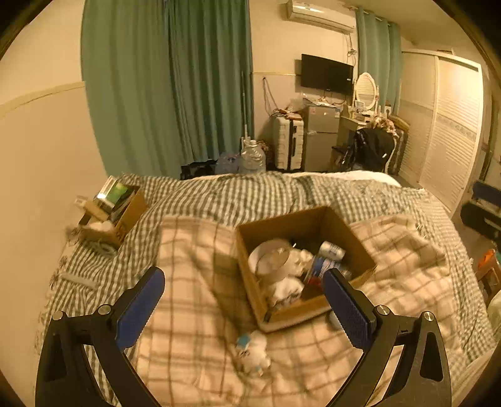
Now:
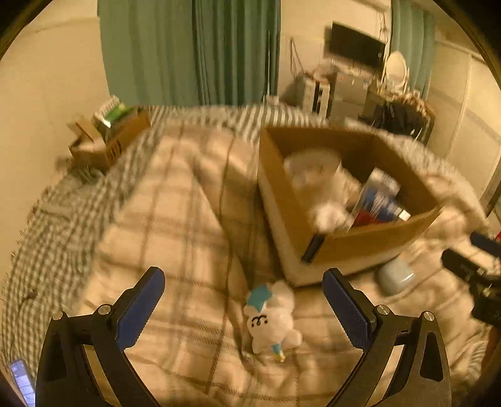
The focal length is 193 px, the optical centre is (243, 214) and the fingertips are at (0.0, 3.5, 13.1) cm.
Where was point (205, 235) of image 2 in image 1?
[206, 307]
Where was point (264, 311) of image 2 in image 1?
[247, 348]
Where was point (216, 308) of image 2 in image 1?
[220, 349]
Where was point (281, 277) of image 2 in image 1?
[256, 328]
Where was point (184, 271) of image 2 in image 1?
[197, 331]
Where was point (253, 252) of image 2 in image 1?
[238, 313]
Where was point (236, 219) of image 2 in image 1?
[225, 294]
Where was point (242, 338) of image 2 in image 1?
[237, 364]
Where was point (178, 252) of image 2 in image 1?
[192, 320]
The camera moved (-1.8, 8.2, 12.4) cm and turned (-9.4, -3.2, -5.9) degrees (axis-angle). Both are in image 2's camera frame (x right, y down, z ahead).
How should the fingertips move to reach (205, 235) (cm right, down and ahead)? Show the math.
Same point in image 1: (206, 307)
Lens distortion: too large to triangulate
Depth by eye ≈ 20.8 cm
Right of the camera = (x - centre x) * depth / focal length = (205 - 243) * 20.8 / 193 = -4.1 cm
Down from the camera = (y - centre y) * depth / focal length = (235 - 214) * 20.8 / 193 = 2.3 cm
From the fingertips = (right, down, depth) - fingertips = (-4.1, 2.3, 20.8) - (0.0, 3.5, 13.1) = (-4.1, -1.2, 7.7) cm
If I closed now, would that point be between the fingertips? no
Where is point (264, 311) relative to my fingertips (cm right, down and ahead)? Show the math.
Same point in image 1: (247, 348)
Lens distortion: too large to triangulate
Depth by eye ≈ 15.7 cm
Right of the camera ≈ 1.9 cm
Down from the camera ≈ 8.7 cm
From the fingertips = (right, down, depth) - fingertips = (1.9, 8.7, 15.7) - (0.0, 3.5, 13.1) = (1.9, 5.2, 2.6) cm
If I closed now, would that point be between the fingertips? no
